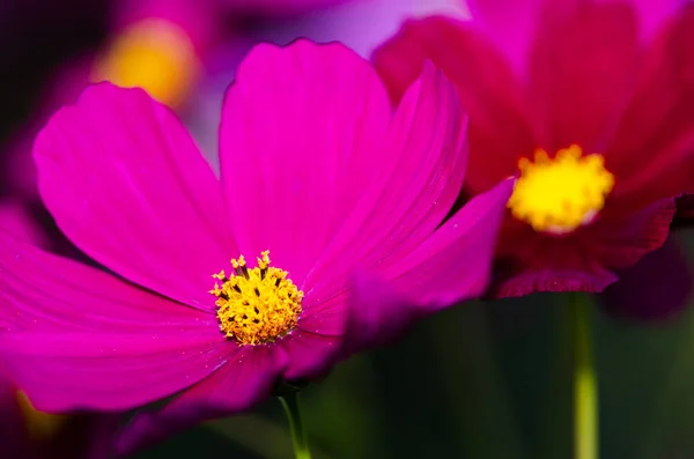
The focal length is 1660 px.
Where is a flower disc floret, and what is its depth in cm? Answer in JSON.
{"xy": [561, 190], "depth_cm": 21.9}
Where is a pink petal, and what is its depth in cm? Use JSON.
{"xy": [298, 148], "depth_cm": 20.7}
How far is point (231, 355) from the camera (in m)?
0.199
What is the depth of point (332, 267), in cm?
20.5
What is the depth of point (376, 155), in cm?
20.0
